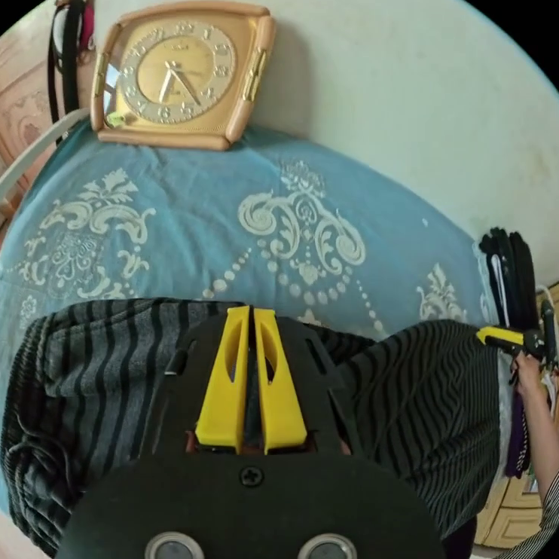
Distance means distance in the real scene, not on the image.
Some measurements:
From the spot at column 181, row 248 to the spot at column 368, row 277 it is 13.9 in.
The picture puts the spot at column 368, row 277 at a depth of 16.4 in.
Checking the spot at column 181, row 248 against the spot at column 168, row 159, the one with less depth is the spot at column 181, row 248.
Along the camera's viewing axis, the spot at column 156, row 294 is 11.0 in out.
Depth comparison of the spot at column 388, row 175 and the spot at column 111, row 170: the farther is the spot at column 388, row 175.
